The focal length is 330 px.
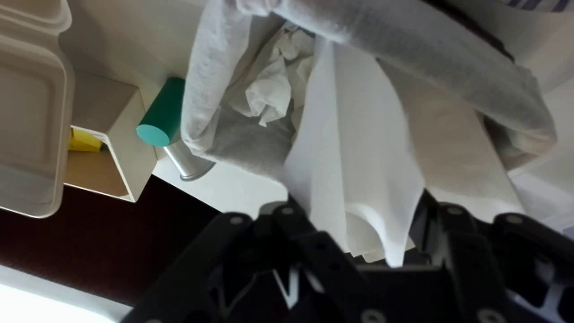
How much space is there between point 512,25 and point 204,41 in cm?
18.6

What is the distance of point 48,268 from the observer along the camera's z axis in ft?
2.638

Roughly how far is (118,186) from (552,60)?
418mm

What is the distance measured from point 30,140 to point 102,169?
0.354ft

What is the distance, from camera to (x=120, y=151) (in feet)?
1.036

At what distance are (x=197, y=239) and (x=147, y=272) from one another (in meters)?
0.887

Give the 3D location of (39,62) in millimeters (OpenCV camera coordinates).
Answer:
(-198, -79, 261)

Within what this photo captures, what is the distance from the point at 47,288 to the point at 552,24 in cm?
108.8

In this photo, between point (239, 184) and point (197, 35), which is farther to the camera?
point (239, 184)

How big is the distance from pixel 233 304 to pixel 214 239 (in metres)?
0.023

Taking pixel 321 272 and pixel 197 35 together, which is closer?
pixel 321 272

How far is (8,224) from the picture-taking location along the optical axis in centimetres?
79.7

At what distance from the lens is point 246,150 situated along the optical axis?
232 mm

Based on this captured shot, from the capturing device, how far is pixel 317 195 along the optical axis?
14.5 centimetres

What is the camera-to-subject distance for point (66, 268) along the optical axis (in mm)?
818

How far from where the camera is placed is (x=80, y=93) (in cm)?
30.1

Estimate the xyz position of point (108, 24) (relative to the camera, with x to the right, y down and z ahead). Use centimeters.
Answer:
(-14.6, -11.2, 26.7)

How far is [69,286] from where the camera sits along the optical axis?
81.0cm

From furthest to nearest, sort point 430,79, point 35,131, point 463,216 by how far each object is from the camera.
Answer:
point 35,131 → point 430,79 → point 463,216

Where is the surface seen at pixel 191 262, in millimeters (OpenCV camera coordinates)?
(-29, 29, 97)

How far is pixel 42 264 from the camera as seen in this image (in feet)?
2.633

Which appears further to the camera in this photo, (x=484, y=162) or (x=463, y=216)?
(x=484, y=162)

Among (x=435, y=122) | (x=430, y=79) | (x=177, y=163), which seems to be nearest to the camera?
(x=430, y=79)
